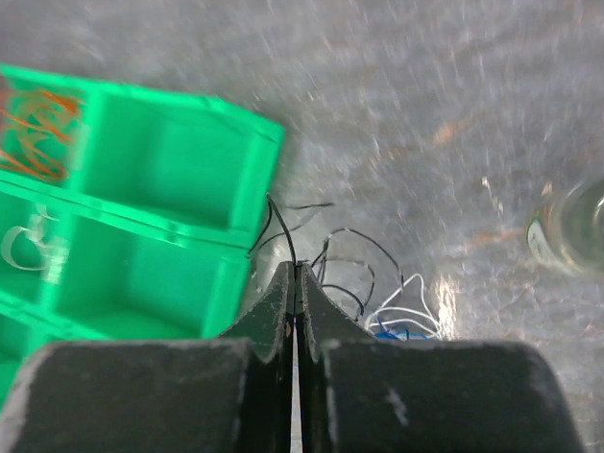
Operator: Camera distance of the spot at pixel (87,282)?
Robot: Around 15.6 inches.
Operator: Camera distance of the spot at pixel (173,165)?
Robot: Around 16.6 inches.
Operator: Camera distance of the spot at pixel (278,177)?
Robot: Around 15.2 inches.
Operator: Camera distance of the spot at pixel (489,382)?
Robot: Around 1.2 inches.
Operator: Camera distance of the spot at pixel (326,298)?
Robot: Around 4.1 inches.
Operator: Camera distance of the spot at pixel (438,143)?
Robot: Around 13.5 inches.
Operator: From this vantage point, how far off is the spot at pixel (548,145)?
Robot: Around 12.5 inches.
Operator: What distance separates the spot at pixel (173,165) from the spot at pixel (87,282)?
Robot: Around 6.1 inches.
